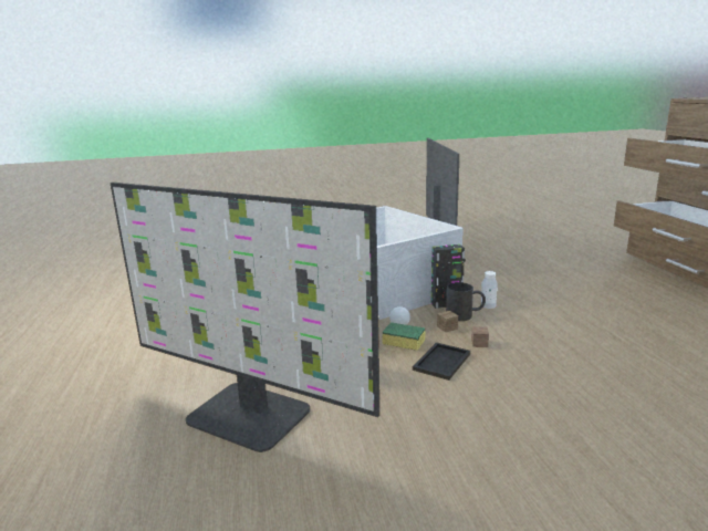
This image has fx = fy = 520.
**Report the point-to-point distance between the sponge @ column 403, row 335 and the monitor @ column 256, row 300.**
Straight line: 0.49 meters.

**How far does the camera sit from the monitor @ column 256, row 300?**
That's 0.98 meters.

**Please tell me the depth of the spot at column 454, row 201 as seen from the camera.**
I'd estimate 1.75 meters.

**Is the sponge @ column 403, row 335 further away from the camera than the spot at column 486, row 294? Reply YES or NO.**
NO

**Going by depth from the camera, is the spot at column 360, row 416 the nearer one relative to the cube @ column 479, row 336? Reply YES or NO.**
YES

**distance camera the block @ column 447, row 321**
Its depth is about 1.42 meters.

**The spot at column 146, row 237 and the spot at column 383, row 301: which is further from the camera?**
The spot at column 383, row 301 is further.

